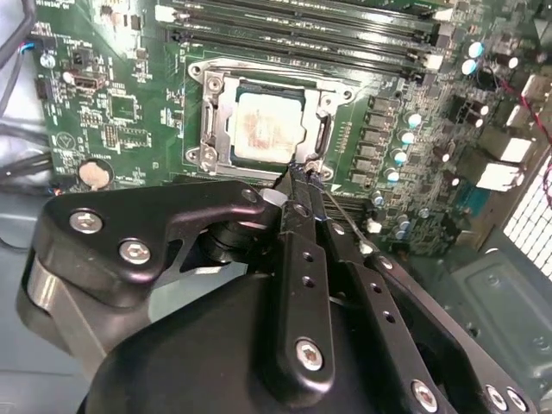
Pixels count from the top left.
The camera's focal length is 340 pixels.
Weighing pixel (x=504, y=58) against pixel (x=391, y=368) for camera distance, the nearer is pixel (x=391, y=368).
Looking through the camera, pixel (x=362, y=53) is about 7.9 inches away.
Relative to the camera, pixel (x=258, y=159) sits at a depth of 8.9 inches.
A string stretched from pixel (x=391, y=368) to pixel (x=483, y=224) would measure 8.4 inches.
